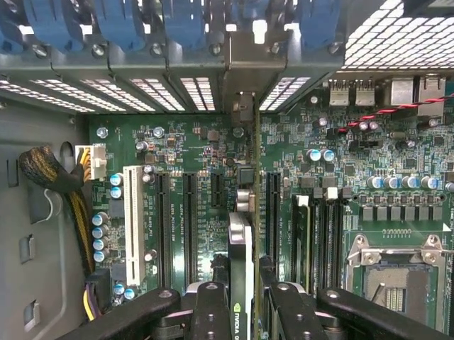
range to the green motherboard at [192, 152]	20.8 cm
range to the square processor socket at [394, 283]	21.2 cm
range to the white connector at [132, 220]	20.1 cm
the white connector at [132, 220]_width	1.3 cm
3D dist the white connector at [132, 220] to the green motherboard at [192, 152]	6.6 cm
